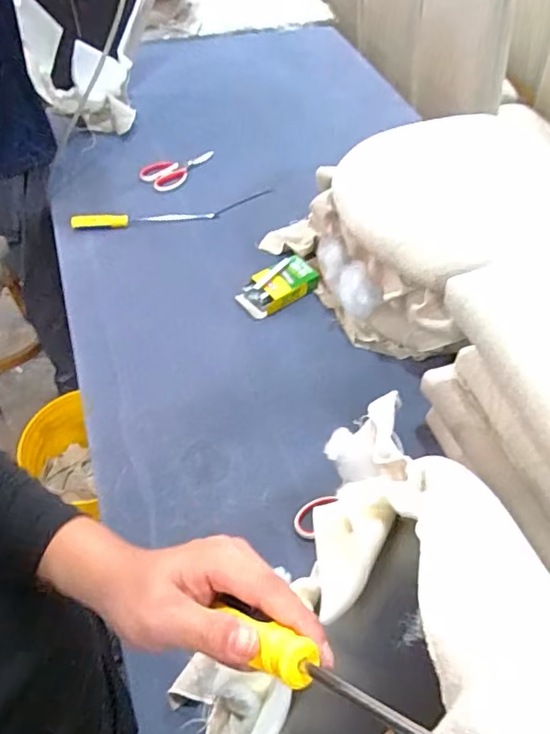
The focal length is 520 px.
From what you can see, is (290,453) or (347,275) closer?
(290,453)

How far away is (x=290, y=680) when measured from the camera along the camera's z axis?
0.253 meters

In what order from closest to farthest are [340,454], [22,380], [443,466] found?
[443,466] → [340,454] → [22,380]

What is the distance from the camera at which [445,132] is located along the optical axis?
1.044 m

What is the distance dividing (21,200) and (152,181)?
292mm

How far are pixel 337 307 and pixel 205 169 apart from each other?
570 mm

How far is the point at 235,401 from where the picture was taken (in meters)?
0.901

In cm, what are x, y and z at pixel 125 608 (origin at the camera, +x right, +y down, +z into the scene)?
(-9.0, 14.7, 31.3)

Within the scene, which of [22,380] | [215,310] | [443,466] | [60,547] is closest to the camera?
[60,547]

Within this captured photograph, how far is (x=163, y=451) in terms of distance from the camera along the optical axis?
2.656 ft

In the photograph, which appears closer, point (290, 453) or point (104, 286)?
point (290, 453)

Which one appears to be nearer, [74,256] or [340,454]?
[340,454]

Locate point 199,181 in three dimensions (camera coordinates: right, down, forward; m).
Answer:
(-0.185, -0.450, 1.303)

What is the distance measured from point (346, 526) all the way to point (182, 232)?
84.0cm

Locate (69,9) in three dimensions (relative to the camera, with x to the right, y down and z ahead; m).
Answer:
(-0.490, -0.848, 1.279)

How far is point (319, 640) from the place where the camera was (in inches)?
10.69

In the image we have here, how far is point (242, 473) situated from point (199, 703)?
307 millimetres

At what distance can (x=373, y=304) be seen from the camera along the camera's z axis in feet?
2.974

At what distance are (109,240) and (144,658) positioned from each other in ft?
2.718

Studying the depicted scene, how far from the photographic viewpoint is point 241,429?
0.864 metres

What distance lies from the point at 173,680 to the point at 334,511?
0.951 ft

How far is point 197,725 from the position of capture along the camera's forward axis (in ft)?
1.901

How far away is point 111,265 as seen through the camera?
109.0 cm
